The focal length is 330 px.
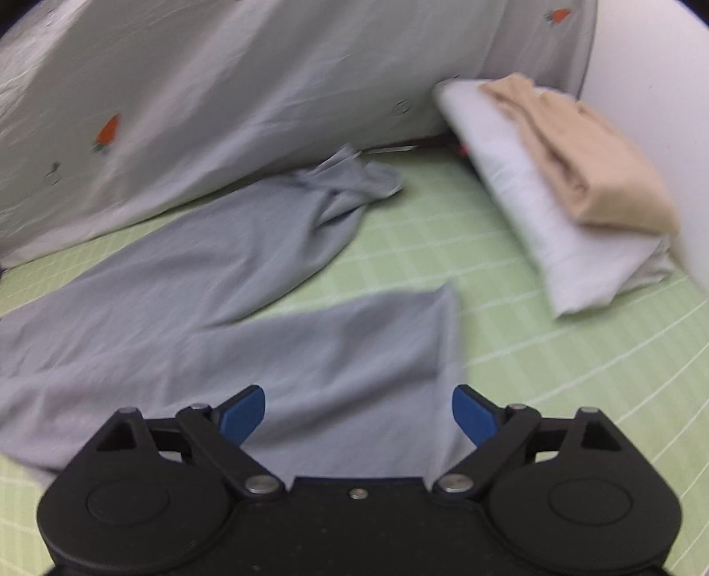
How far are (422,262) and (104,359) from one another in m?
0.325

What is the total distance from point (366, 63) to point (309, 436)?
410 mm

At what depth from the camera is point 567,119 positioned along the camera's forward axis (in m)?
0.275

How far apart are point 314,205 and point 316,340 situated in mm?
180

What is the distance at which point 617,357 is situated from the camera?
0.227 meters

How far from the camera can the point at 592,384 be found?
0.699ft

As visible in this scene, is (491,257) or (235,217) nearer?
(491,257)

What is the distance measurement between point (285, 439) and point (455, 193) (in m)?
0.361

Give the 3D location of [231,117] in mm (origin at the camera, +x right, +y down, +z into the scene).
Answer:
(-167, -242, 345)

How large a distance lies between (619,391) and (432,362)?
16.9cm

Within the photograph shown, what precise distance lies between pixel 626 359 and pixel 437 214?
264 millimetres

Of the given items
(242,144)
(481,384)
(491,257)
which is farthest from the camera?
(242,144)

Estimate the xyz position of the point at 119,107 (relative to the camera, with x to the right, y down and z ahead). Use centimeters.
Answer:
(-33.5, -27.4, 29.5)

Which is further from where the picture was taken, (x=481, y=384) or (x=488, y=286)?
(x=488, y=286)

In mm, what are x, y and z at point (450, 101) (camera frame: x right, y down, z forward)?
(118, -274, 366)

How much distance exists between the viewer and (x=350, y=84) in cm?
34.7

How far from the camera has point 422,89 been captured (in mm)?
383

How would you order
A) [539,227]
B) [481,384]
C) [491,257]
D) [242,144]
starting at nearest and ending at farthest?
[481,384], [539,227], [491,257], [242,144]

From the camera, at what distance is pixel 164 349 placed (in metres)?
0.245

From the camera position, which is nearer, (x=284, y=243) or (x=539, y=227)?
(x=539, y=227)

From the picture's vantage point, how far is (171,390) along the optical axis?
0.220 m

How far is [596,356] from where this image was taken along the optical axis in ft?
0.756

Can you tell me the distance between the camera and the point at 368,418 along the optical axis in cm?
21.0
